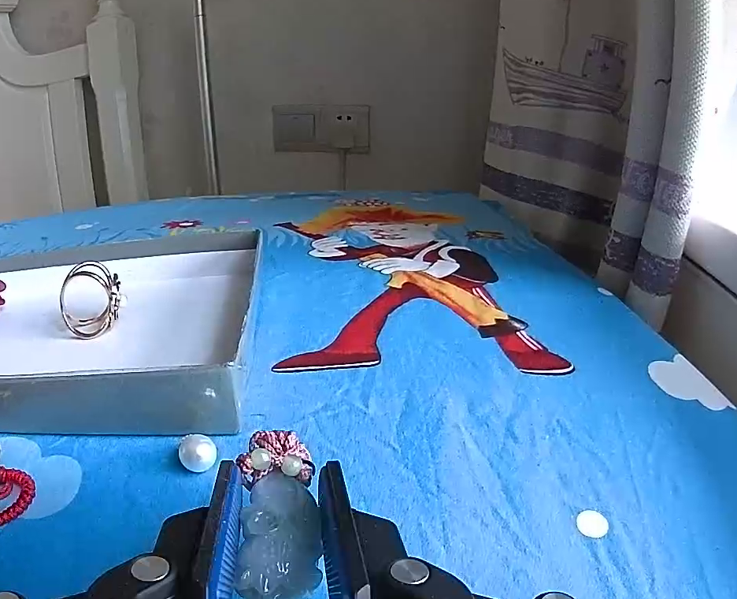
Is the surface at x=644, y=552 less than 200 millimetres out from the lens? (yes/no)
Yes
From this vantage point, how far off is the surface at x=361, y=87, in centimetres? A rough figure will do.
81 centimetres
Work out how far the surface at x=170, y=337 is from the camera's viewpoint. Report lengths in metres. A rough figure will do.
0.24 metres
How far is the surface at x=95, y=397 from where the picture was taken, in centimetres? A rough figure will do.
16 centimetres
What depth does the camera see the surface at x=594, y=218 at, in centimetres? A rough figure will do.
52 centimetres
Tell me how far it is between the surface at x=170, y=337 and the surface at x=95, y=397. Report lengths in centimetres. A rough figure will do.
8 centimetres
